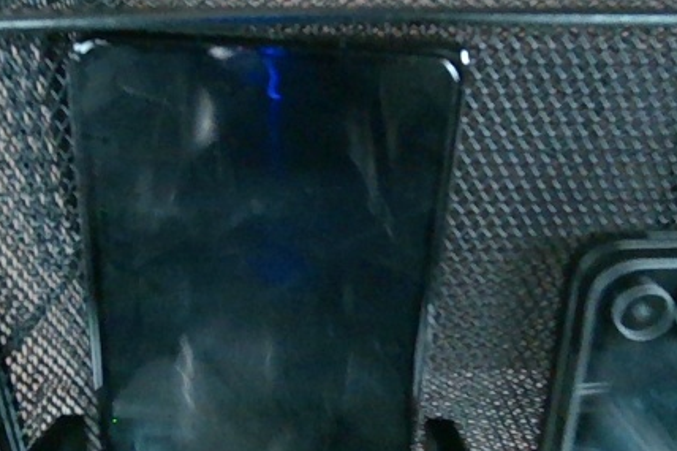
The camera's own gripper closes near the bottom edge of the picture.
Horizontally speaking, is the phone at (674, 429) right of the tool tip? yes
